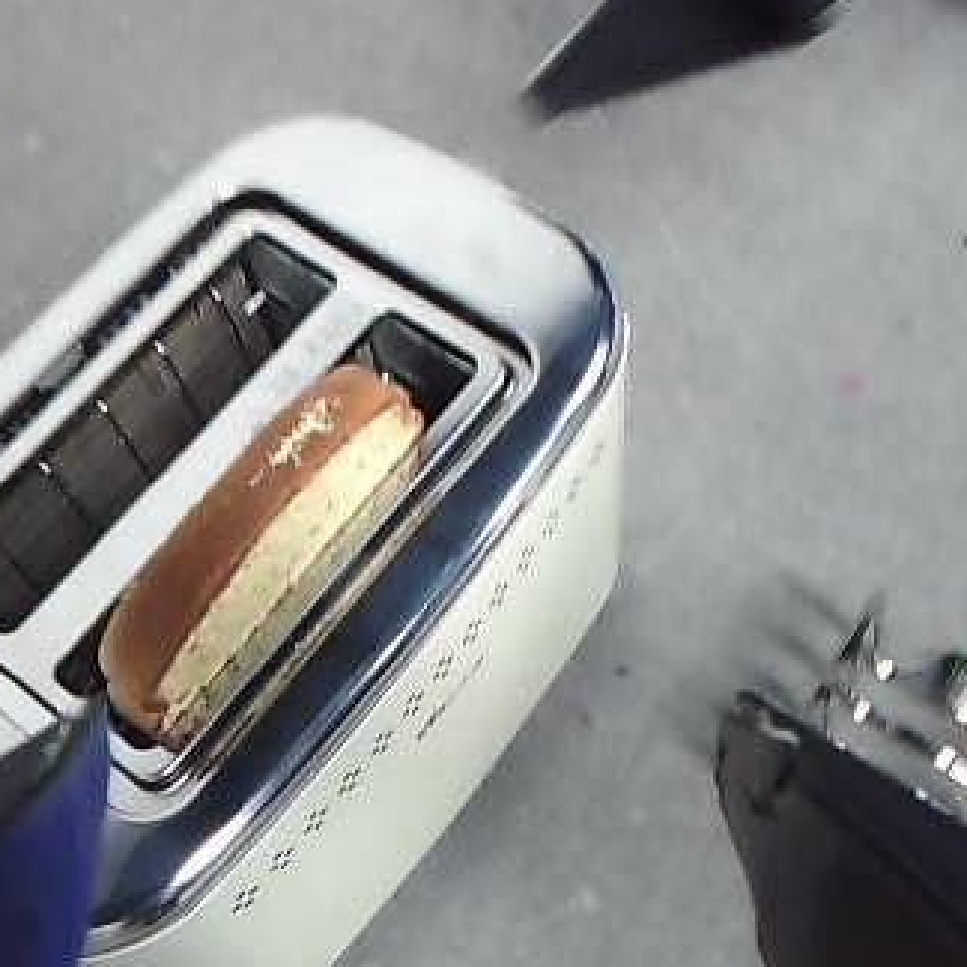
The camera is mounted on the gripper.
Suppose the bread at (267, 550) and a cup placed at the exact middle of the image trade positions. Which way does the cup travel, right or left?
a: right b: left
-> b
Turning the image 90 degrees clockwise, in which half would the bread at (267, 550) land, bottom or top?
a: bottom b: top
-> b
